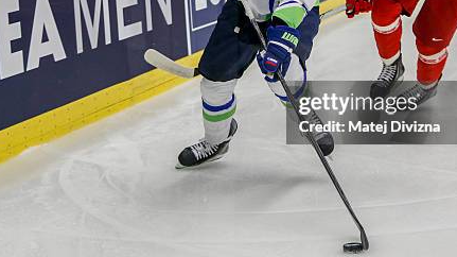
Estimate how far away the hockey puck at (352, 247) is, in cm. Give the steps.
Endpoints: (343, 249), (366, 249)
Physical size ~ 7.0 cm
Apparent size = 366 - 343 = 23 px
Focal length ~ 1960 px
Distance = focal length * physical size / apparent size = 1960 * 7.0 / 23 = 596.5 cm
